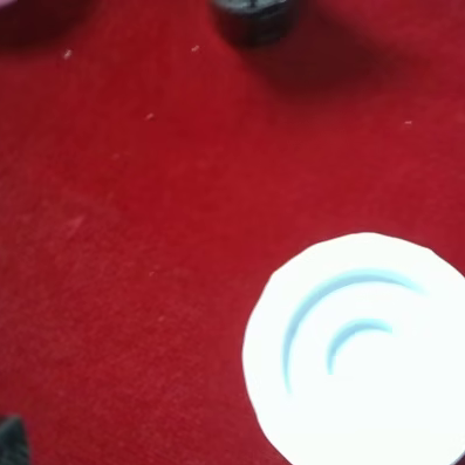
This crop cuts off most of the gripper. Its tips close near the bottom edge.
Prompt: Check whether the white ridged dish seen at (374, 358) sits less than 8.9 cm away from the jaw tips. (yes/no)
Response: no

